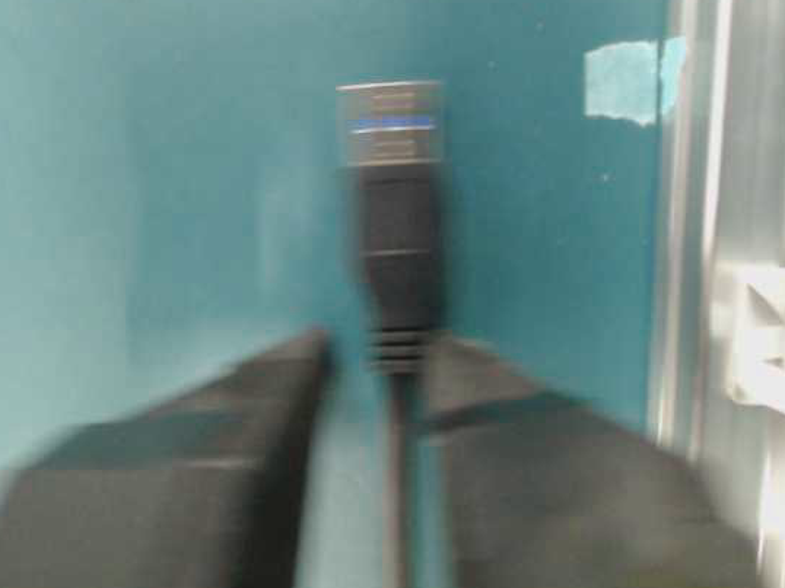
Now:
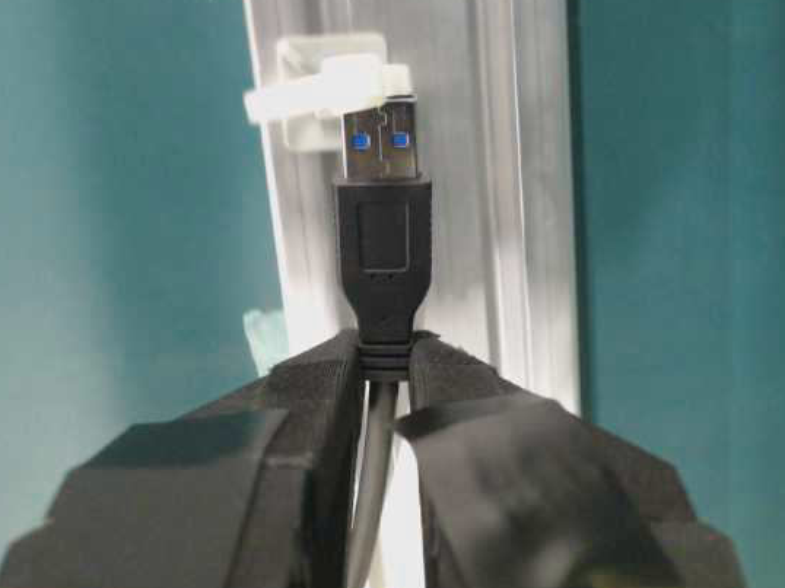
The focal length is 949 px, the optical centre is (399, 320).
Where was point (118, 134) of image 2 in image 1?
[470, 329]
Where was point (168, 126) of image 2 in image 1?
[531, 323]
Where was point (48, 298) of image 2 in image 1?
[356, 506]
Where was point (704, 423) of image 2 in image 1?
out of view
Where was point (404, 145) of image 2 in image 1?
moved
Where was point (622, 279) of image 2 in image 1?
out of view
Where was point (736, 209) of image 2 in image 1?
out of view
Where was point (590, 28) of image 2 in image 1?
out of view
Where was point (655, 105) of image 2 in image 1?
out of view
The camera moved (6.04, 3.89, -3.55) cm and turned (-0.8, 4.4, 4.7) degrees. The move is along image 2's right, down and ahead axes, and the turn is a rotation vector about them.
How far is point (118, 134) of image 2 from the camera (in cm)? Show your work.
Same point in image 1: (470, 329)
Lens distortion: small
With the camera's turn undone = (470, 329) rotated by (0.8, -4.4, -4.7) degrees = (397, 313)
Shift in x = 397 - 118 = 279 px
Pixels from centre = 397 - 399 = -2 px
Depth = (focal length * move right - pixels from centre * move ahead) / shift = (949 * 6.04 - (-2) * (-3.55)) / 279 = (5731.96 - 7.1) / 279 = 5724.86 / 279 = 20.5 cm
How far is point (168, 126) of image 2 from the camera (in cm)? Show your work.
Same point in image 1: (531, 323)
Lens distortion: small
With the camera's turn undone = (531, 323) rotated by (0.8, -4.4, -4.7) degrees = (457, 302)
Shift in x = 457 - 168 = 289 px
Pixels from centre = 457 - 399 = 58 px
Depth = (focal length * move right - pixels from centre * move ahead) / shift = (949 * 6.04 - 58 * (-3.55)) / 289 = (5731.96 - (-205.9)) / 289 = 5937.86 / 289 = 20.5 cm
